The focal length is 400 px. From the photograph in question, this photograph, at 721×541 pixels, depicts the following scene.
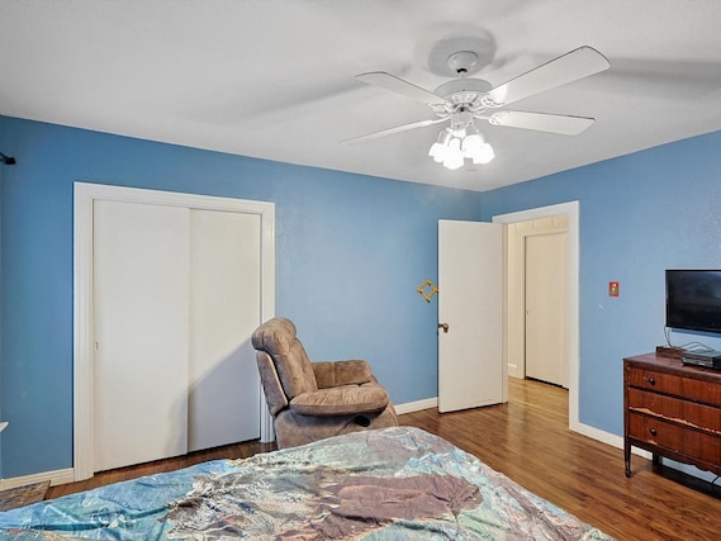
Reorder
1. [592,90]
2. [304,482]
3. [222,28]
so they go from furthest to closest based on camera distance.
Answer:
[592,90], [222,28], [304,482]

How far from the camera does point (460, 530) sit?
1.05 metres

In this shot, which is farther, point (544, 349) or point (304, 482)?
point (544, 349)

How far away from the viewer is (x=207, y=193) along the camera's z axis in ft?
10.4

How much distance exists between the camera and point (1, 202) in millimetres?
2514

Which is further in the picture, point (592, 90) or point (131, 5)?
point (592, 90)

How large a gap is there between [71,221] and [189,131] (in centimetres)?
99

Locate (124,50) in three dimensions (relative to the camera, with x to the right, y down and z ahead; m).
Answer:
(-1.03, -0.97, 1.77)

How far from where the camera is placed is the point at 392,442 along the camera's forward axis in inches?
62.6

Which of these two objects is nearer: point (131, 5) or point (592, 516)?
point (131, 5)

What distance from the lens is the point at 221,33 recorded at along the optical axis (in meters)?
1.64

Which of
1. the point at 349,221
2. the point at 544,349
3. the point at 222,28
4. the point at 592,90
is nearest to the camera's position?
the point at 222,28

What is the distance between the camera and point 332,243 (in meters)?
3.72

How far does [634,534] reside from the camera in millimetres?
2123

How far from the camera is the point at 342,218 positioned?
12.4 feet

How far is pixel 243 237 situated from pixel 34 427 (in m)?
1.87

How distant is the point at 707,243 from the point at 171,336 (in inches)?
153

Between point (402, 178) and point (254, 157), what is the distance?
1.46 metres

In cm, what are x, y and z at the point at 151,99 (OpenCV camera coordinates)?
(-118, -96, 227)

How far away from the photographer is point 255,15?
4.99ft

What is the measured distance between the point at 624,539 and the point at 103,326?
11.2ft

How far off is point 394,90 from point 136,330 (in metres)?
2.51

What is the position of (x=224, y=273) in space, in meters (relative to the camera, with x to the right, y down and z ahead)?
(-1.11, 0.02, 3.30)
